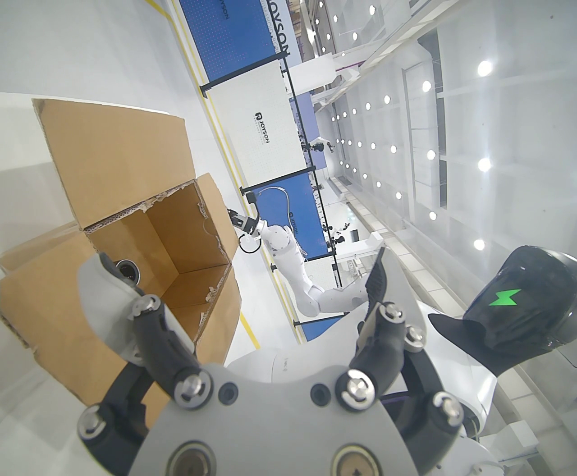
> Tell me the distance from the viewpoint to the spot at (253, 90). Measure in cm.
264
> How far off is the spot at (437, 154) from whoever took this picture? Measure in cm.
509
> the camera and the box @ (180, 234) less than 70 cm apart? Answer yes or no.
Yes
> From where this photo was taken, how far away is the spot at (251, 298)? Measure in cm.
268
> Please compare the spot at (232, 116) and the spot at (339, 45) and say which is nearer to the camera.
spot at (232, 116)
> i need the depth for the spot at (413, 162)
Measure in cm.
584
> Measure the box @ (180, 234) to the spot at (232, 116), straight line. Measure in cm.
281
